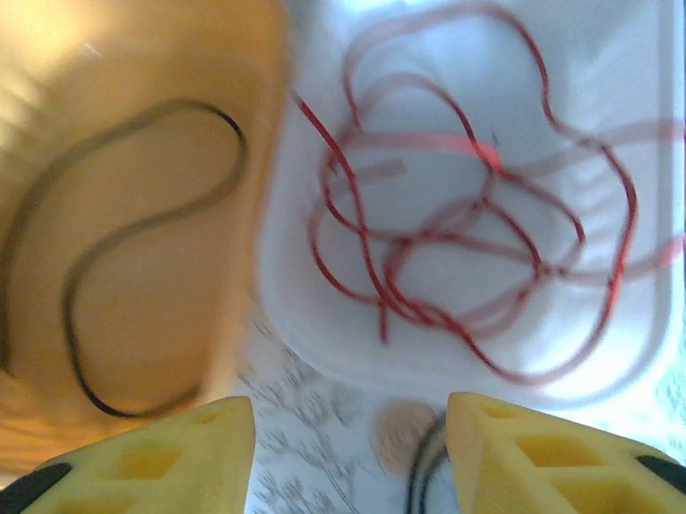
In the left-right direction, how far is the white tray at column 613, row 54 from the fingers?
a) 14.3 cm to the right b) 14.3 cm to the left
a) 14.3 cm to the right
Ignoring left-right and up-down, how far ahead of the fingers along the gripper's axis is the white tray?
a) 55.1 cm b) 31.0 cm c) 17.5 cm
c) 17.5 cm
